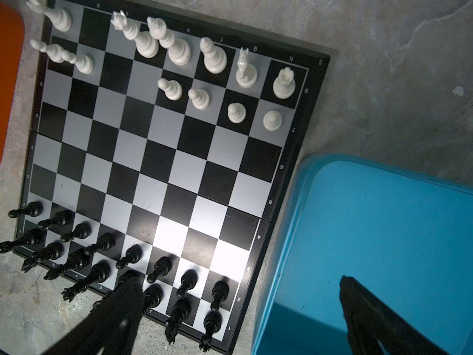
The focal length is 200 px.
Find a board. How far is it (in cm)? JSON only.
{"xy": [173, 178], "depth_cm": 19.4}
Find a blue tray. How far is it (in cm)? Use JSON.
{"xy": [386, 226], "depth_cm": 18.0}
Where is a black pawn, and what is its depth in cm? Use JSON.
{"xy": [34, 209], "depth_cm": 21.6}
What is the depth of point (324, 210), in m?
0.187
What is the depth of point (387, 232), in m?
0.181
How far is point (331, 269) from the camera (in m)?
0.192
